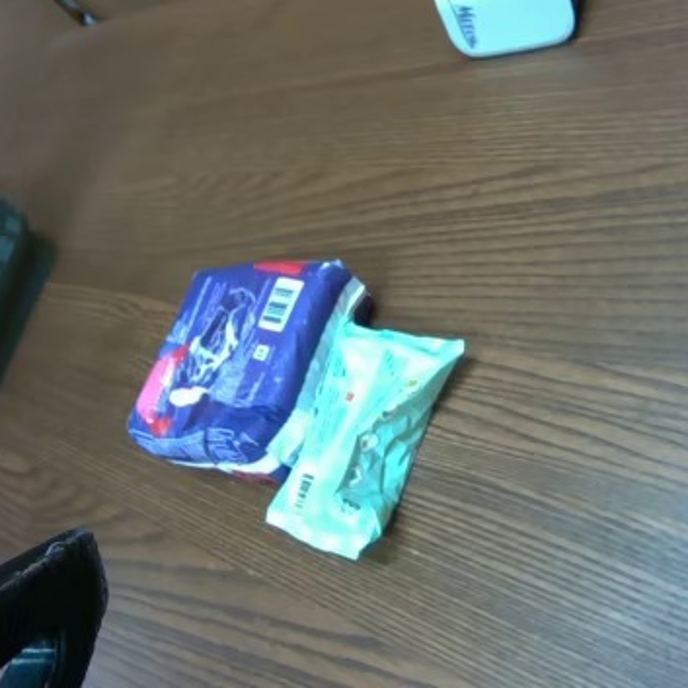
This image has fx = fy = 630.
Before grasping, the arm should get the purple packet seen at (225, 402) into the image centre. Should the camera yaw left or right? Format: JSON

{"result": "left"}

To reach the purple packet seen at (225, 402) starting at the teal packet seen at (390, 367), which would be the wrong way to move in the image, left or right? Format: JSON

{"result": "right"}

